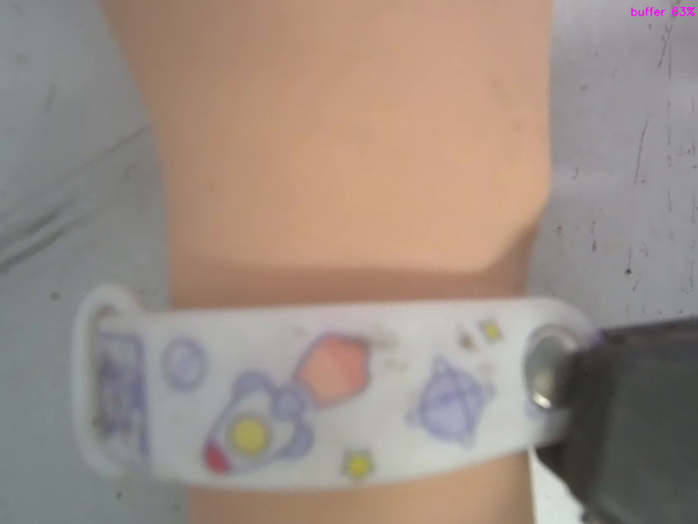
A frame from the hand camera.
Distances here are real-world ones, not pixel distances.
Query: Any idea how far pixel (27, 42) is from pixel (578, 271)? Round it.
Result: 5 in
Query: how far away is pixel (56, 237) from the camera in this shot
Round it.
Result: 3 in
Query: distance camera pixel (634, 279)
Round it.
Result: 4 in
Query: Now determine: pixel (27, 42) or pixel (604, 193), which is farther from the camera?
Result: Pixel (604, 193)
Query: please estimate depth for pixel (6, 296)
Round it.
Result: 3 in
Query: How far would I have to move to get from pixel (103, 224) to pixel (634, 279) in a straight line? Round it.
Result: 5 in
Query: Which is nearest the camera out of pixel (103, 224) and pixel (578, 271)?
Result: Pixel (103, 224)
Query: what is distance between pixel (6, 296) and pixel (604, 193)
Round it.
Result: 5 in
